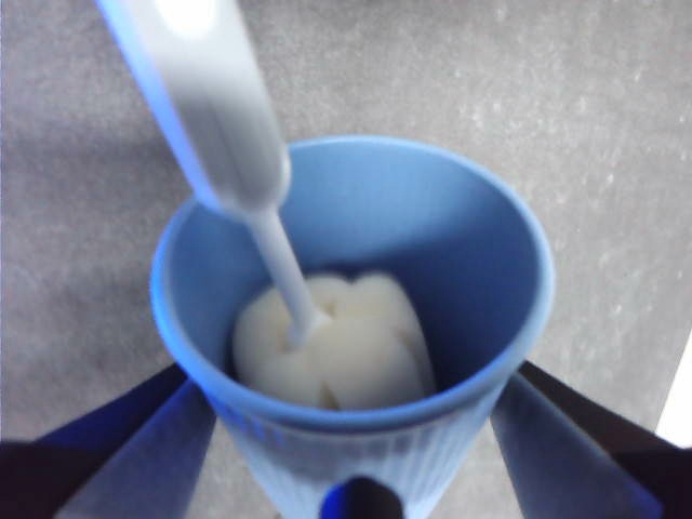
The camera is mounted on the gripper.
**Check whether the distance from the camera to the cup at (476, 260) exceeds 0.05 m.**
Yep

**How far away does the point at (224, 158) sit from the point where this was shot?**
~0.084 m

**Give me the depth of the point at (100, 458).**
~0.075 m

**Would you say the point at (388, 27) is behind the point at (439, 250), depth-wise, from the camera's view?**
Yep

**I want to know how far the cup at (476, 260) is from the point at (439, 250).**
~0.012 m

